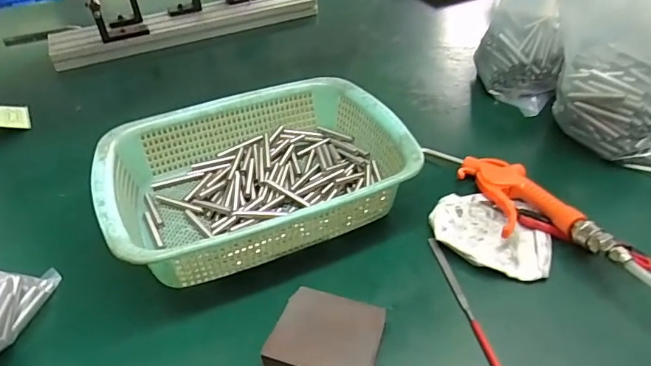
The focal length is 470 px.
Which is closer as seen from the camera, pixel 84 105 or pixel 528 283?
pixel 528 283

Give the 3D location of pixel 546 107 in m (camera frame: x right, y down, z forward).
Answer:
(0.293, -0.100, 0.616)

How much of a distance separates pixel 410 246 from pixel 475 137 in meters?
0.293

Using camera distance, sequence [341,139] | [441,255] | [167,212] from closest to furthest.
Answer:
[441,255]
[167,212]
[341,139]

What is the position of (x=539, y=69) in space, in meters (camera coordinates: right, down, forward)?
(0.281, -0.149, 0.612)

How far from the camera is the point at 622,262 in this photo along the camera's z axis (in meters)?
0.388

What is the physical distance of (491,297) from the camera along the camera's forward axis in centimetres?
40.2

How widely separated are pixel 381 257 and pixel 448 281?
6.5 cm

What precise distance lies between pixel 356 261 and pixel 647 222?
32.5cm

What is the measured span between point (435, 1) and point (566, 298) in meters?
0.739

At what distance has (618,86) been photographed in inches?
19.82

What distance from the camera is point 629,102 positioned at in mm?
501

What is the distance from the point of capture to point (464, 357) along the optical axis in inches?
14.64

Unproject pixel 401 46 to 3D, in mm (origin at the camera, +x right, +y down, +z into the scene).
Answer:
(128, -231, 786)

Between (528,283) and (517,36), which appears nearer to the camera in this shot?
(528,283)

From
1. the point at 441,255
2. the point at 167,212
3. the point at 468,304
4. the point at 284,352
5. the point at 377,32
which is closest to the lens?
the point at 284,352

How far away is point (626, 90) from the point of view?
1.636 ft

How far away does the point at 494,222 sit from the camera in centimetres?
46.0

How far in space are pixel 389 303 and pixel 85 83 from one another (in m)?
0.716

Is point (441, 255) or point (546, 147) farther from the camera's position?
point (546, 147)

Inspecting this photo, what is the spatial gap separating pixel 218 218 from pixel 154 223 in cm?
6.5

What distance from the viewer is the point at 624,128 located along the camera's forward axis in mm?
501

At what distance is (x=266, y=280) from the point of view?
0.447 meters
